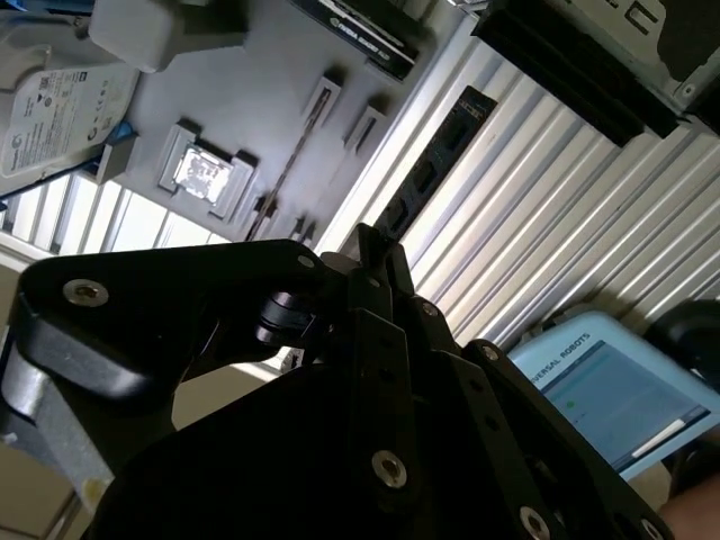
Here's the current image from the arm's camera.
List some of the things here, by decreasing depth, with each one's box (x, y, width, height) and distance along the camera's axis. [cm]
- light blue tablet: [510, 312, 210, 167]; 42.0 cm
- silver CPU chip: [174, 144, 59, 61]; 33.4 cm

